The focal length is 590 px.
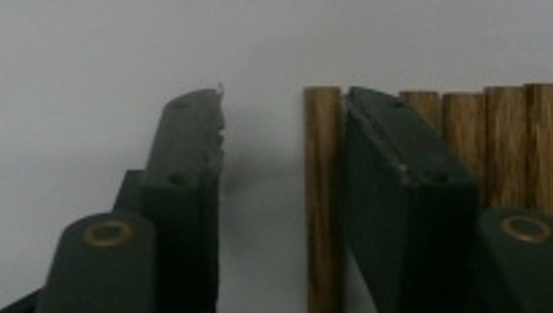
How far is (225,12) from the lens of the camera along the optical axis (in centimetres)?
11.4

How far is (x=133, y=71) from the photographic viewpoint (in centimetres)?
11.4

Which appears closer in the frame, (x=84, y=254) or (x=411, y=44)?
(x=84, y=254)

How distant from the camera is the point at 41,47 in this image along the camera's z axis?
0.114 m

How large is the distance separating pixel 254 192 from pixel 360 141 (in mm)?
34

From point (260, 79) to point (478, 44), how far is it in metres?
0.043

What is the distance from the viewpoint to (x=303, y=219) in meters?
0.117

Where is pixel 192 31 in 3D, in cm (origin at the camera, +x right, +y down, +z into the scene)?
(-1.7, -2.5, 11.4)

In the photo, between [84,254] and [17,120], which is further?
[17,120]

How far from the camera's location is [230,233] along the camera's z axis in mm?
116

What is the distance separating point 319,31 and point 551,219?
0.056 m

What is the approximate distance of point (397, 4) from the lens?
0.374 feet

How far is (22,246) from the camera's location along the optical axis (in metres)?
0.116

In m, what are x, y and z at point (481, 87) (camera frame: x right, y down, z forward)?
(0.039, -0.013, 0.115)

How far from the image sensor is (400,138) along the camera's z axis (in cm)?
8.3

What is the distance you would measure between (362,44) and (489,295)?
0.193 feet

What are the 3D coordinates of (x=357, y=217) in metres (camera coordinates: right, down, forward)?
(0.012, 0.009, 0.090)

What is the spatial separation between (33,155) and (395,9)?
77 millimetres

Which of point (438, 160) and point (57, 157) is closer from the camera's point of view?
point (438, 160)

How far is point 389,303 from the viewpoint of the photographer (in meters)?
0.082

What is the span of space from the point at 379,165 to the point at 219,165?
0.022 m
